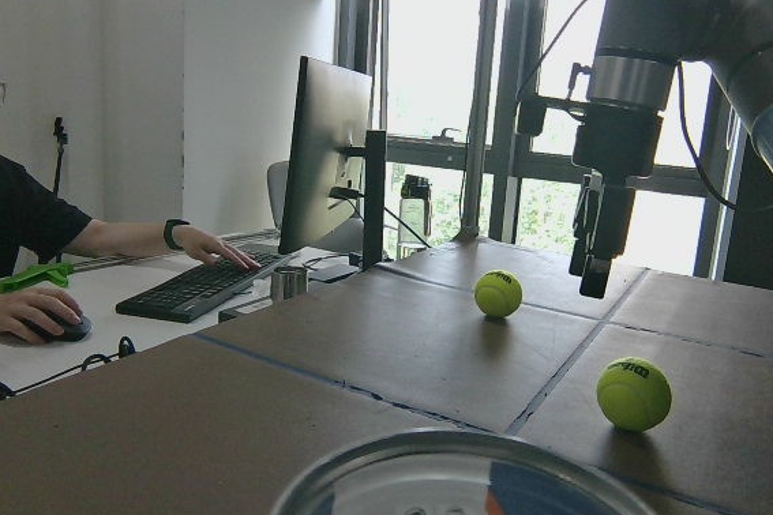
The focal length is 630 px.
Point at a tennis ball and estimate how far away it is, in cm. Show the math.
Position in the image: (633, 386)
Opposite edges: (597, 394), (671, 394)
Apparent size = 671 - 597 = 74 px
Actual size ≈ 6.4 cm
Depth = focal length × actual size / apparent size = 630 × 6.4 / 74 = 54.5 cm
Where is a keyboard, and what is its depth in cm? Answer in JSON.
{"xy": [202, 288], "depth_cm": 119.6}
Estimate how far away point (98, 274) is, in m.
1.30
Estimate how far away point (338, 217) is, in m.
1.30
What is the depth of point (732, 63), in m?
0.55
